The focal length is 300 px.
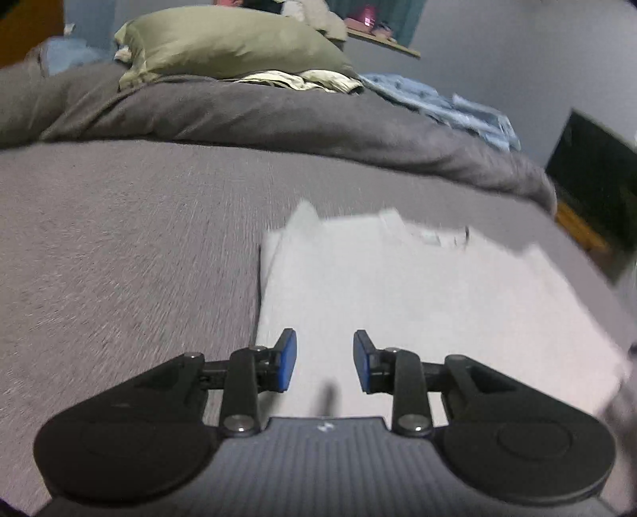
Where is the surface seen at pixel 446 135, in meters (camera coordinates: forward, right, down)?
(0.672, 0.319, -0.342)

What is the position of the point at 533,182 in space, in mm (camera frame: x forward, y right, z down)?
(714, 639, -258)

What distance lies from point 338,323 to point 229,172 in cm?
33.3

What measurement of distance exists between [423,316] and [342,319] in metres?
0.09

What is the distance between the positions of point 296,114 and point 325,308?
42.6cm

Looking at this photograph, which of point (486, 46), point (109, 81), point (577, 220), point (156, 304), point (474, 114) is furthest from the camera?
point (486, 46)

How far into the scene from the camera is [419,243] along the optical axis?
407mm

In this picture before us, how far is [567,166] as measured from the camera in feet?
3.88

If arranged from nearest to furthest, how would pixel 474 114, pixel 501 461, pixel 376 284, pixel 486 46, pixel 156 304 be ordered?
pixel 501 461, pixel 156 304, pixel 376 284, pixel 474 114, pixel 486 46

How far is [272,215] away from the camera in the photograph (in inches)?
15.89

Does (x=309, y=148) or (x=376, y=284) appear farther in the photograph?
(x=309, y=148)

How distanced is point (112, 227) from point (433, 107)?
983 mm

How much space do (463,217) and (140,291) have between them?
21.59 inches

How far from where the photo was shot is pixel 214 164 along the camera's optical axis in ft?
1.57

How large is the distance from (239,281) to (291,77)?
2.252 ft

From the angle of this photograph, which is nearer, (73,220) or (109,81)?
(73,220)

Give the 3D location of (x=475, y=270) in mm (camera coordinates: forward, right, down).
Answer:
(394, 222, 5)

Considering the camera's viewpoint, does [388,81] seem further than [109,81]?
Yes

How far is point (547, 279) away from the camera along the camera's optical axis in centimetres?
40.5

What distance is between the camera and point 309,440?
0.183 ft

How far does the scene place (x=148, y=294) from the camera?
0.27 meters

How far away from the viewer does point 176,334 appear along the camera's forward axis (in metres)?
0.24

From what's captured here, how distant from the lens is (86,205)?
33.5cm
